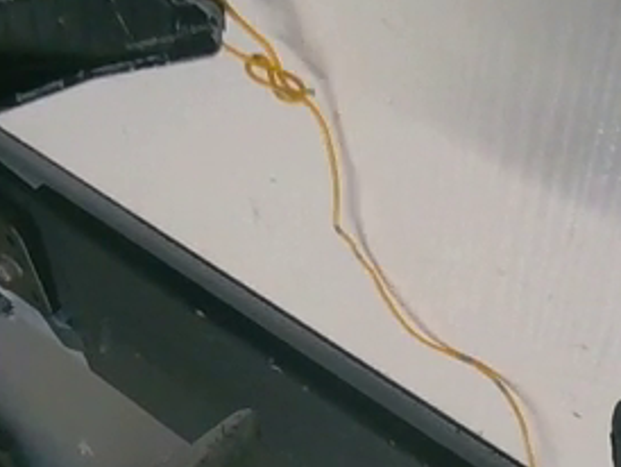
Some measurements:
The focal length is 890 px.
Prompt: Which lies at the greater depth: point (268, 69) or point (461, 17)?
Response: Point (268, 69)

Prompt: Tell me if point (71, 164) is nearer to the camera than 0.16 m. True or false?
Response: False

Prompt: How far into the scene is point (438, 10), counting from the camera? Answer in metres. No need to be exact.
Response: Approximately 0.18 m

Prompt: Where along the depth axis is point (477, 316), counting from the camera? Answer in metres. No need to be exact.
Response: Approximately 0.24 m

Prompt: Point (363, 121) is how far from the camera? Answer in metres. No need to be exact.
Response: Approximately 0.22 m

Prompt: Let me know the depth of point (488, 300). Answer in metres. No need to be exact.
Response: Approximately 0.23 m

